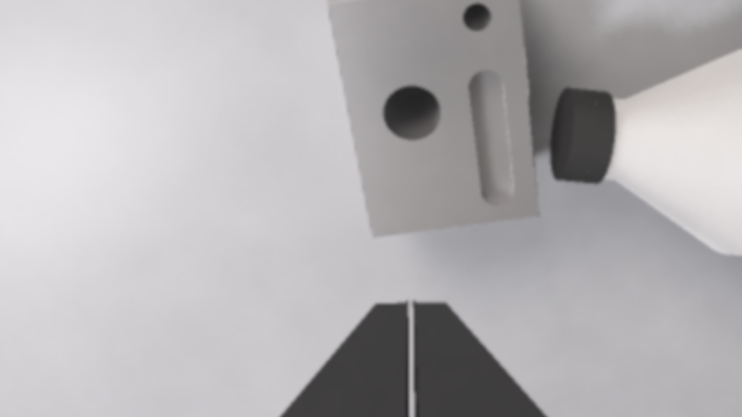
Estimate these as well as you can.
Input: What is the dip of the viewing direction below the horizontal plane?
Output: about 63°
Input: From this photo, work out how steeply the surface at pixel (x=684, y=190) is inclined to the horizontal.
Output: about 34°
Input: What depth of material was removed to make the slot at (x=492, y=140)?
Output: about 0.6 centimetres
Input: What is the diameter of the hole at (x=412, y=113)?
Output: about 1.8 centimetres
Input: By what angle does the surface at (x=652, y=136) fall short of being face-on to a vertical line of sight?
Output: about 39°
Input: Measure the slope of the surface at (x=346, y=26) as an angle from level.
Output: about 0°
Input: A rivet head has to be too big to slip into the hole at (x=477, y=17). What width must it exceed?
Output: about 0.8 centimetres
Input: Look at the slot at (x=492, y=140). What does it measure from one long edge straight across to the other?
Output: about 1.0 centimetres
